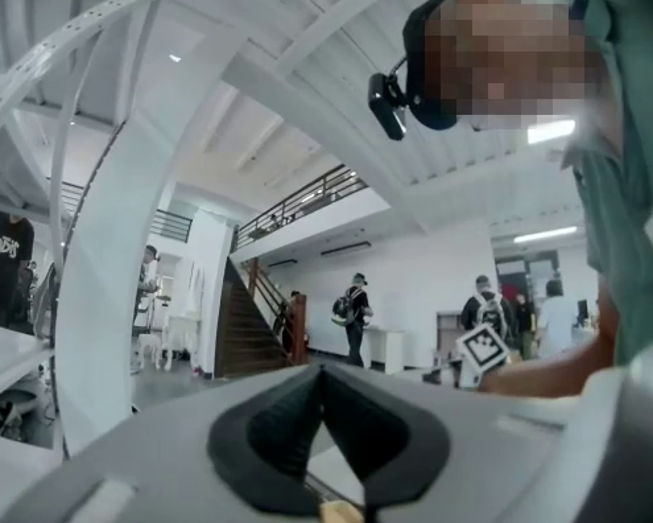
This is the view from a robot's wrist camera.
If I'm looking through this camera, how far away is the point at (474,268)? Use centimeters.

Close to 307.3 centimeters.

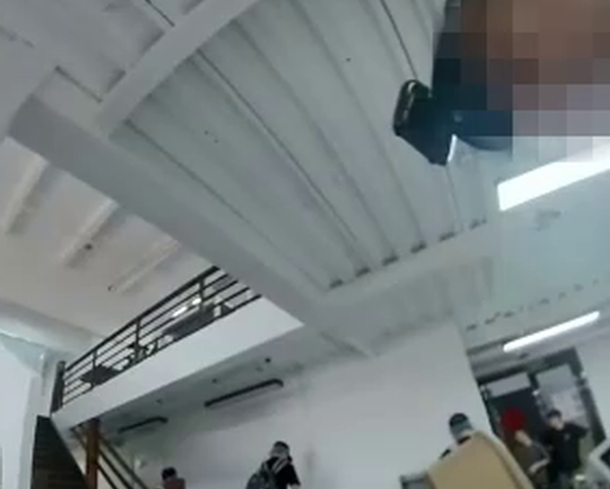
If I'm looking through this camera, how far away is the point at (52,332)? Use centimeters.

Close to 625.0 centimeters.

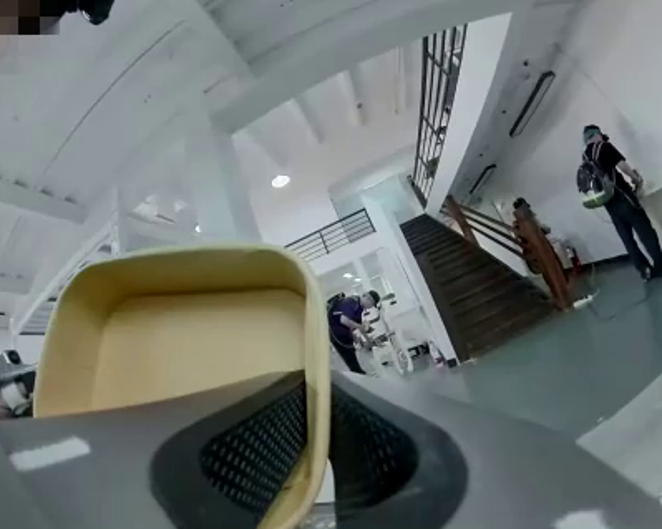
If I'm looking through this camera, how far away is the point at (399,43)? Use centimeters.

Close to 135.3 centimeters.

